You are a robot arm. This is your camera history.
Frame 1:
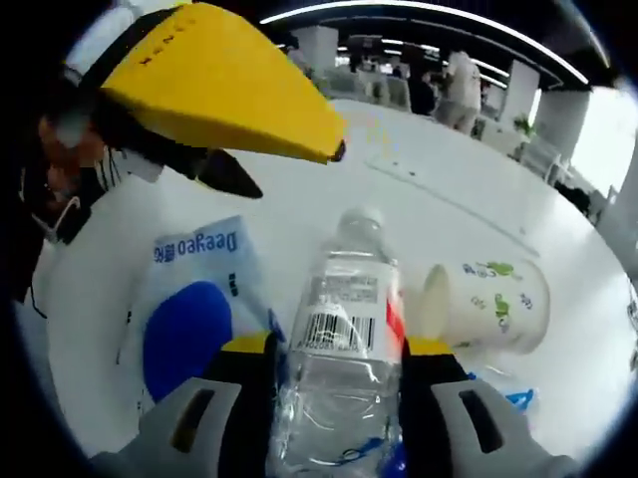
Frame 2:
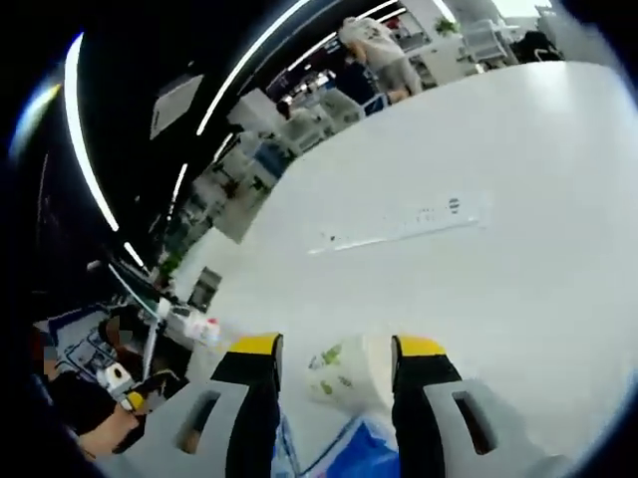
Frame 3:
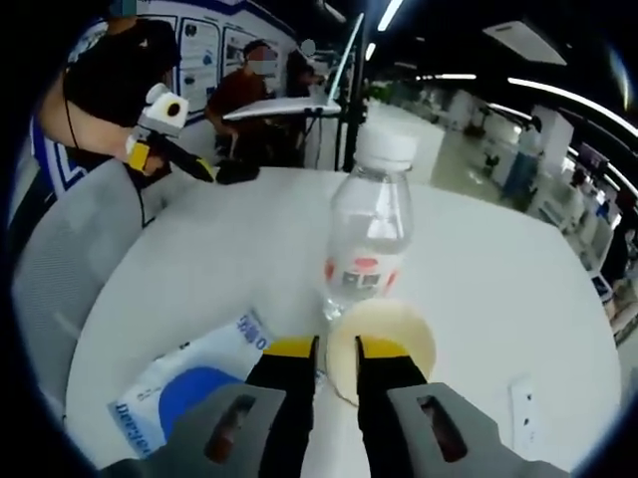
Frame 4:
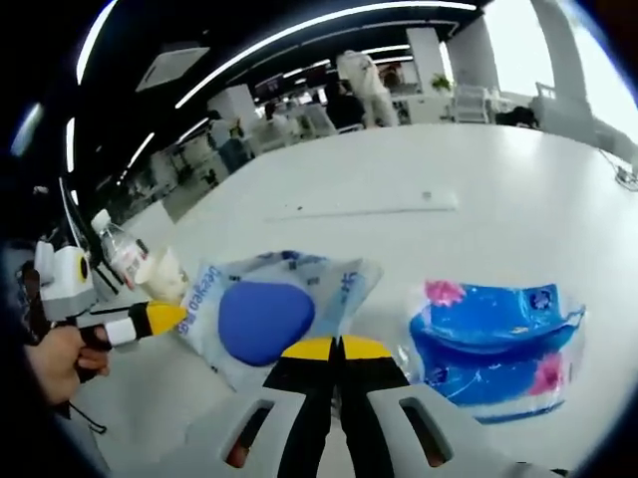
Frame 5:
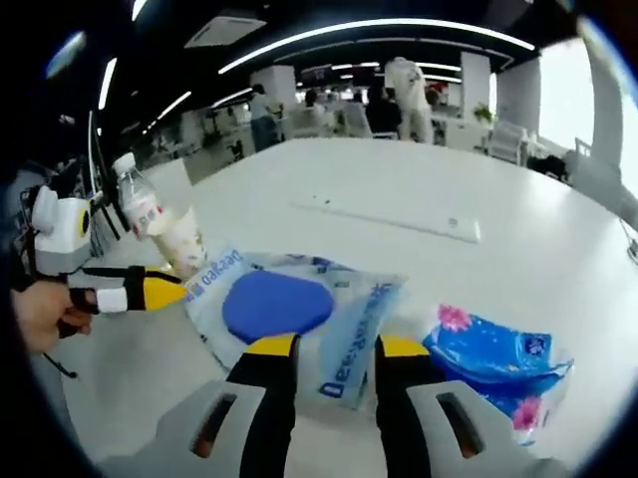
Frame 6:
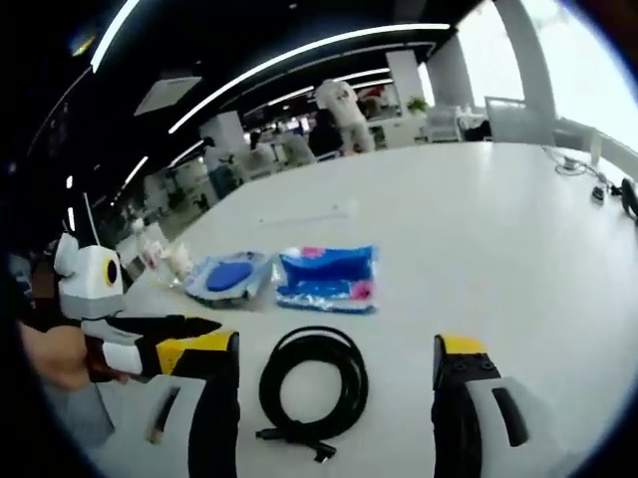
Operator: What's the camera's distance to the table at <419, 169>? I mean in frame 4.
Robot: 34.4 centimetres
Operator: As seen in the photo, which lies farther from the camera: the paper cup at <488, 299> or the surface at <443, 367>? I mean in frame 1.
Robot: The paper cup at <488, 299>
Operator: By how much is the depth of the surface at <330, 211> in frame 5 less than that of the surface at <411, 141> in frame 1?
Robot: 9.8 centimetres
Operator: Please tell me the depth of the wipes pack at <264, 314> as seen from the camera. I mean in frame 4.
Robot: 15.9 centimetres
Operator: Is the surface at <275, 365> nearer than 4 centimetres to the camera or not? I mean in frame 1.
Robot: No
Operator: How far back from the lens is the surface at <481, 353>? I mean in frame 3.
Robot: 17.5 centimetres
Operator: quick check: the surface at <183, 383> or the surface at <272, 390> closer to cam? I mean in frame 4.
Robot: The surface at <272, 390>
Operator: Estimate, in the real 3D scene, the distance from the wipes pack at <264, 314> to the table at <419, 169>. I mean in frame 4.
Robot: 34.1 centimetres
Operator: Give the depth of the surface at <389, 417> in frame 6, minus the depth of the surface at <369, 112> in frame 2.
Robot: -165.2 centimetres
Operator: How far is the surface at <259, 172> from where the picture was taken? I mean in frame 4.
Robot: 64.6 centimetres
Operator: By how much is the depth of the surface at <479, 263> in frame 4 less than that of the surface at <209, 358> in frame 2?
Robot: 26.0 centimetres
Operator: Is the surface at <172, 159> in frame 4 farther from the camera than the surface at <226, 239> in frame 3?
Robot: Yes
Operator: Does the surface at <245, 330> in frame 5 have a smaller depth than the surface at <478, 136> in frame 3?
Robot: Yes
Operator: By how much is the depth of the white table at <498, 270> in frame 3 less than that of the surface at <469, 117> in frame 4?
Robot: 168.0 centimetres
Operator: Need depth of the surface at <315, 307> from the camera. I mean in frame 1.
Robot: 9.0 centimetres
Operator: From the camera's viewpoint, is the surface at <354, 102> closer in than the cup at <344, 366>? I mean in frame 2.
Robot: No
